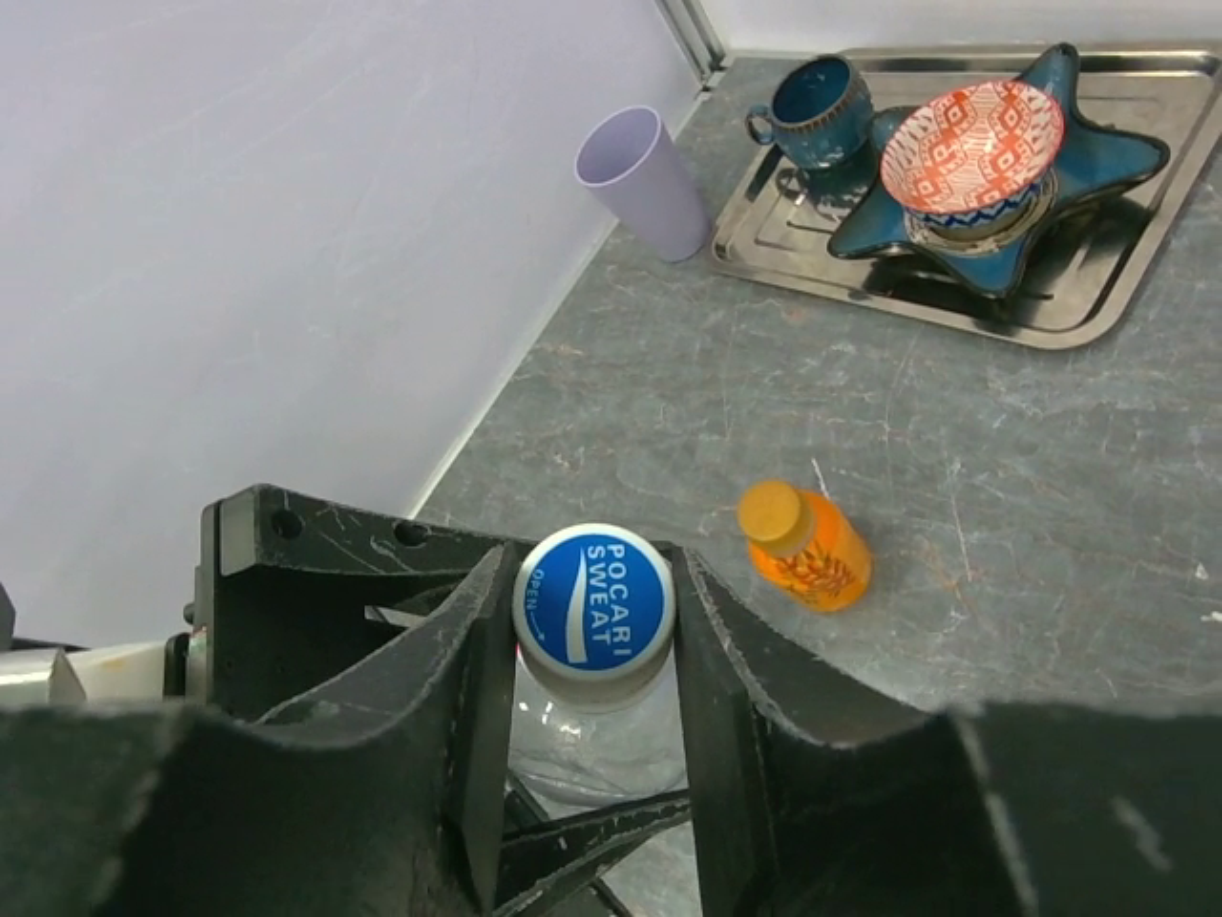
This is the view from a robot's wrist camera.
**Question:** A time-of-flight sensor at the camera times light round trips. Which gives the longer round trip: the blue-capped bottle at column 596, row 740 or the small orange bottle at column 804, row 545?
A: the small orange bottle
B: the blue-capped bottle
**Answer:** A: the small orange bottle

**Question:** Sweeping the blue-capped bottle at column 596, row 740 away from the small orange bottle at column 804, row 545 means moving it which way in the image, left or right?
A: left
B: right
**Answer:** A: left

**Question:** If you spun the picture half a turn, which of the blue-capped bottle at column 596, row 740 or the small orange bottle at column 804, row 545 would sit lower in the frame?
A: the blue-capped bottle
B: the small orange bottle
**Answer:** B: the small orange bottle

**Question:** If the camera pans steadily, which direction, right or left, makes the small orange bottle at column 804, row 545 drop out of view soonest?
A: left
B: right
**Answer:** A: left

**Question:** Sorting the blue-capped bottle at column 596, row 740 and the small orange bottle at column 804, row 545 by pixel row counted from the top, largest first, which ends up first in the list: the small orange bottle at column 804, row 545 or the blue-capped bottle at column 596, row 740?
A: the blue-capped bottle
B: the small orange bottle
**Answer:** A: the blue-capped bottle

